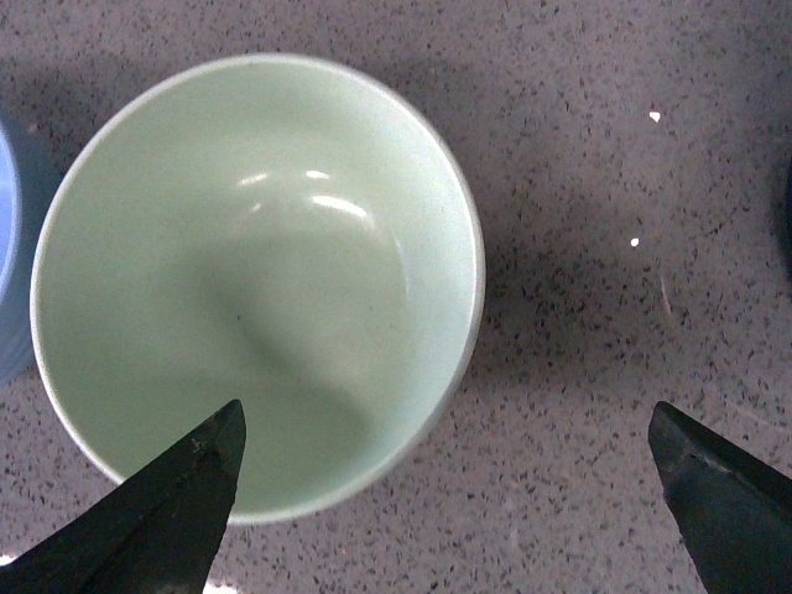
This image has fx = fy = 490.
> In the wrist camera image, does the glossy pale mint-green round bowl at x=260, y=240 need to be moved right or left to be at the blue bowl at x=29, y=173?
left
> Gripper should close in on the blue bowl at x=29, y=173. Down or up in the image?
up
